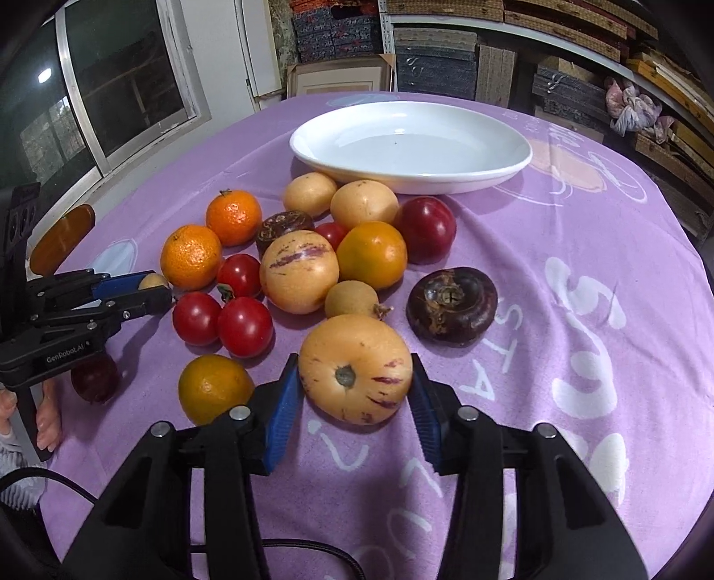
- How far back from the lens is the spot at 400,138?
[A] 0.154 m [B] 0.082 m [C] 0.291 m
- C
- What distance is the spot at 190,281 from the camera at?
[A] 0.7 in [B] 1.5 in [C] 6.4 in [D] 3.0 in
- C
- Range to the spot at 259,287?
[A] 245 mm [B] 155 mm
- B
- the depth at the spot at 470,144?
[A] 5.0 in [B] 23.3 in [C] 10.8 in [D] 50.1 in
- C
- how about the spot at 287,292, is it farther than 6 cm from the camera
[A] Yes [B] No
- A
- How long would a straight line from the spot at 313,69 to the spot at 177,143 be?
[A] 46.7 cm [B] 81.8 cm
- B
